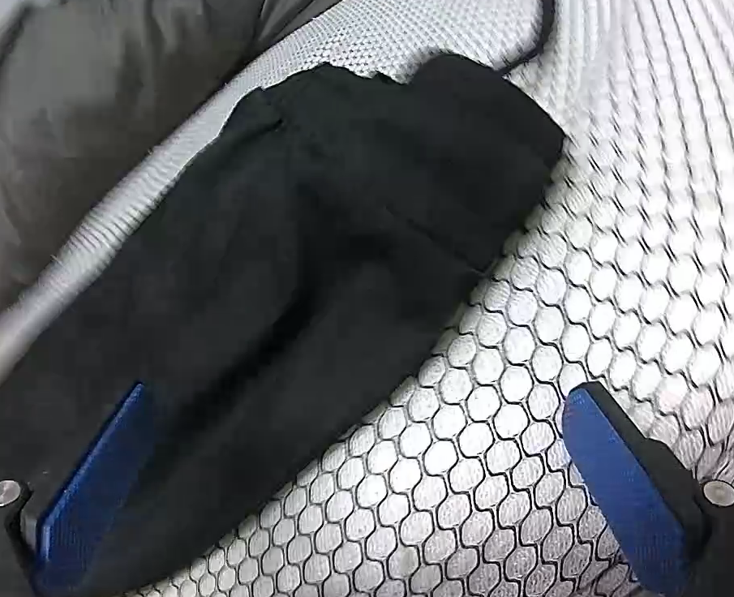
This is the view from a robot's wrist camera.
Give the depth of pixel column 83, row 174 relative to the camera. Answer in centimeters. Estimated at 56.8 cm.
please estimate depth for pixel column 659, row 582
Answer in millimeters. Maybe 63 mm.
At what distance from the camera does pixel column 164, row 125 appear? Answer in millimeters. I'd say 563 mm.
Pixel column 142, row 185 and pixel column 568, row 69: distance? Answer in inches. Approximately 18.9 in.
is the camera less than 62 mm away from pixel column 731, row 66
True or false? False
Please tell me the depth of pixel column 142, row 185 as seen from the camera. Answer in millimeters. Its depth is about 523 mm.
